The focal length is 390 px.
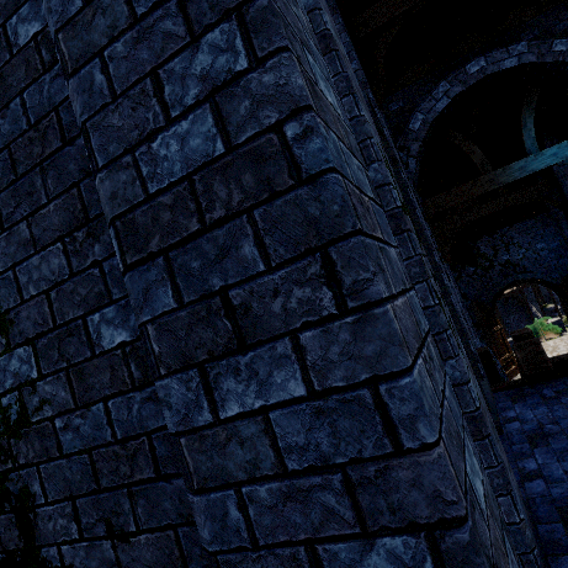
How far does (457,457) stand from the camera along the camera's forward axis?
114 cm

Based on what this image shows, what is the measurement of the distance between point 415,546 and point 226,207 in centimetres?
103

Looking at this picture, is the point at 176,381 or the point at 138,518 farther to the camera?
the point at 138,518

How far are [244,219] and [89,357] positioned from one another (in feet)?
3.79

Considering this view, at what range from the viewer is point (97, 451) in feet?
5.98

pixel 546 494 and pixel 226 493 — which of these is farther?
pixel 546 494

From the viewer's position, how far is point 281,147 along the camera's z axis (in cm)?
109

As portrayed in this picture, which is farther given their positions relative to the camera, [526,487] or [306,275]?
[526,487]

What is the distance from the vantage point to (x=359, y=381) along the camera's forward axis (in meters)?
1.03

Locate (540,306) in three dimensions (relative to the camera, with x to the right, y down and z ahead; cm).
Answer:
(2632, 221, 4016)

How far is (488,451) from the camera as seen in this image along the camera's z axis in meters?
2.63

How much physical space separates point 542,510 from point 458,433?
2810mm

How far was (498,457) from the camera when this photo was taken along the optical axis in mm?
2644

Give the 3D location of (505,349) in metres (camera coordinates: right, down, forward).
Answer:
(9.43, 2.75, 16.69)

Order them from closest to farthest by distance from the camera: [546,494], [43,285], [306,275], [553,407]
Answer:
[306,275], [43,285], [546,494], [553,407]

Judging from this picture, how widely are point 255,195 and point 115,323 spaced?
39.6 inches

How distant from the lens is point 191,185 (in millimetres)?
1216

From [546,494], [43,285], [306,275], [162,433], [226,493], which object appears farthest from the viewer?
[546,494]

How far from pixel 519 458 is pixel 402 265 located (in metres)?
3.76

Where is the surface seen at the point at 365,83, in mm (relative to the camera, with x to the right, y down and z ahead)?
(1387, -3433, 6615)

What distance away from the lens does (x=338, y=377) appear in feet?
3.45

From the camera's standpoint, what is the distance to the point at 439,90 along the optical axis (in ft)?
29.5

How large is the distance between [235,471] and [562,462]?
405 centimetres
